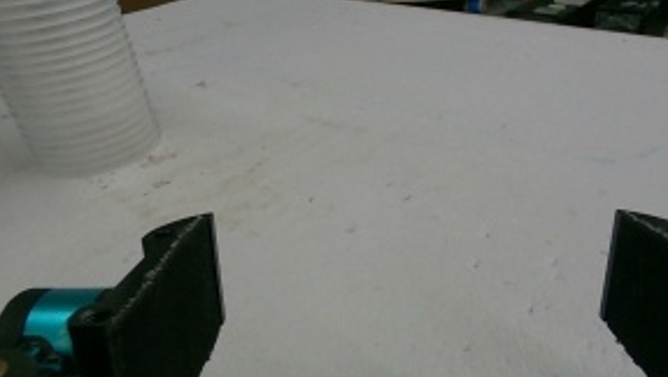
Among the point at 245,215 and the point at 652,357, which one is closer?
the point at 652,357

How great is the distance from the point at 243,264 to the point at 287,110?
0.147m

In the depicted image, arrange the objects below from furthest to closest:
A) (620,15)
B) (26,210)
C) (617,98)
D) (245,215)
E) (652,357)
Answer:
1. (620,15)
2. (617,98)
3. (26,210)
4. (245,215)
5. (652,357)

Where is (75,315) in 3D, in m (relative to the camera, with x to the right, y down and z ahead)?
(-0.034, 0.017, 0.067)

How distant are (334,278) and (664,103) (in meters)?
0.224

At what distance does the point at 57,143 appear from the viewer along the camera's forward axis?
269 mm

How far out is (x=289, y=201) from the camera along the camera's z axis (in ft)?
0.774

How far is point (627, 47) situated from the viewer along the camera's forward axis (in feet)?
1.179

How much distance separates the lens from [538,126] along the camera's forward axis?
0.891ft

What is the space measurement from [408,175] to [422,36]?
0.229 m

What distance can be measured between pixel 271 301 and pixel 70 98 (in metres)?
0.158

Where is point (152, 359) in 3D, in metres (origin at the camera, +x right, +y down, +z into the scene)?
(-0.026, 0.025, 0.073)

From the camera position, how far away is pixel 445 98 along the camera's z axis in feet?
1.039

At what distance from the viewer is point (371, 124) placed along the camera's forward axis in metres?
0.295

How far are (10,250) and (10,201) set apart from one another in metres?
0.049

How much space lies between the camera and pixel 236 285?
191 millimetres

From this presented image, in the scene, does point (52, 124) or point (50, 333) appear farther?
point (52, 124)

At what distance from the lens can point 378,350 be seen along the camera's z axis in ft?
0.517

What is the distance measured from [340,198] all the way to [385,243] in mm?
39

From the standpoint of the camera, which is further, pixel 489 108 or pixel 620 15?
pixel 620 15

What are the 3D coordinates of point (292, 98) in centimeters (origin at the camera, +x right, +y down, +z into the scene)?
(-2.7, -5.9, 34.2)

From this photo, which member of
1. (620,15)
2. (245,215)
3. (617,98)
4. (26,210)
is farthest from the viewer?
(620,15)

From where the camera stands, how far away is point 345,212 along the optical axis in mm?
223
